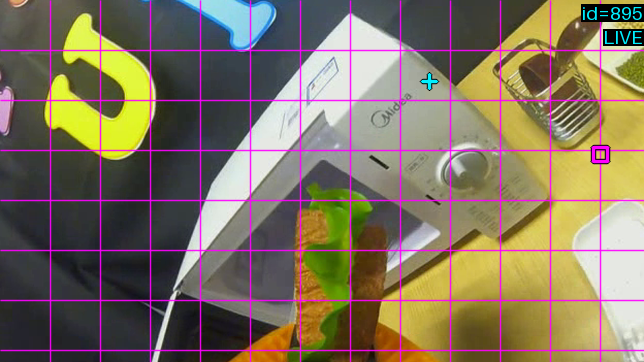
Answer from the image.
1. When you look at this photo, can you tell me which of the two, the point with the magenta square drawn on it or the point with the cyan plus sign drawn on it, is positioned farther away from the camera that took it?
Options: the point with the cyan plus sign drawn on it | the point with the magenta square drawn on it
the point with the magenta square drawn on it
